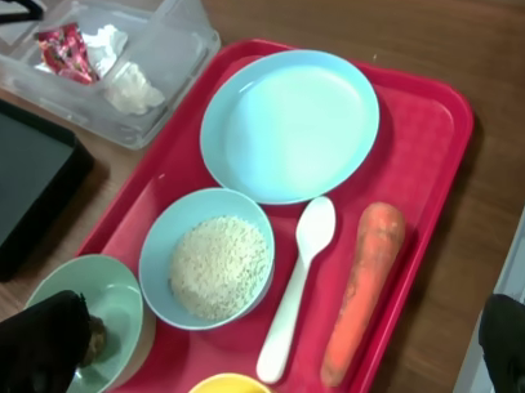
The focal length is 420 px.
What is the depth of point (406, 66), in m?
0.45
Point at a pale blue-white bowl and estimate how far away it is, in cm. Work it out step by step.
Pixel: (210, 204)
Edges: (206, 188), (206, 329)
Size in pixels = 329 - 188 = 141 px
Actual size ≈ 11.8 cm
Depth = focal length * actual size / size in pixels = 420 * 11.8 / 141 = 35.1 cm
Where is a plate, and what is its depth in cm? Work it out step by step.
Pixel: (290, 117)
Edges: (201, 127), (377, 127)
Size in pixels = 377 - 201 = 176 px
Actual size ≈ 18.4 cm
Depth = focal length * actual size / size in pixels = 420 * 18.4 / 176 = 43.9 cm
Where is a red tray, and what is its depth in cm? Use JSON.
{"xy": [405, 174], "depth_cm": 38.6}
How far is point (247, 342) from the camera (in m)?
0.35
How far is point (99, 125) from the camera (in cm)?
49.2
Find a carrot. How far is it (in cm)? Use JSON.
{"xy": [382, 219], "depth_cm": 33.3}
